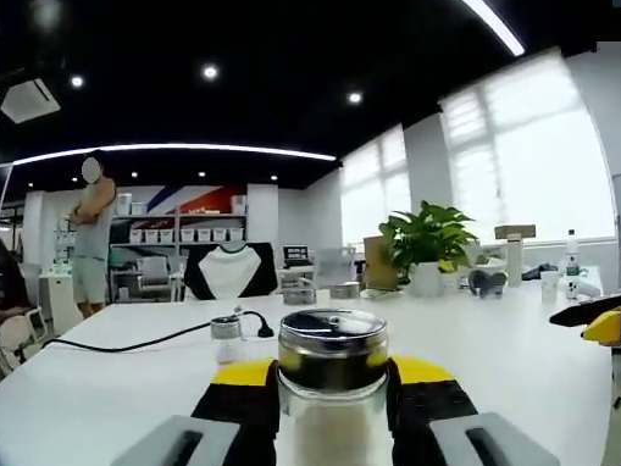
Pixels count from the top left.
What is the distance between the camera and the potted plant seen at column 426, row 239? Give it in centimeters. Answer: Somewhere near 86.6 cm.
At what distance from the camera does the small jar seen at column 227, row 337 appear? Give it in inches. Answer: Somewhere near 12.6 in.
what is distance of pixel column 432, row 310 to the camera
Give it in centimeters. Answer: It's 67.0 cm away.
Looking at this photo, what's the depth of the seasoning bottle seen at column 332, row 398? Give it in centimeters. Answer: I'd estimate 7.9 cm.
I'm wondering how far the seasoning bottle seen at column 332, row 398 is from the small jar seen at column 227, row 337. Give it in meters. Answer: Close to 0.283 m.
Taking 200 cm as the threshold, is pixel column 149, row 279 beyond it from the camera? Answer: yes
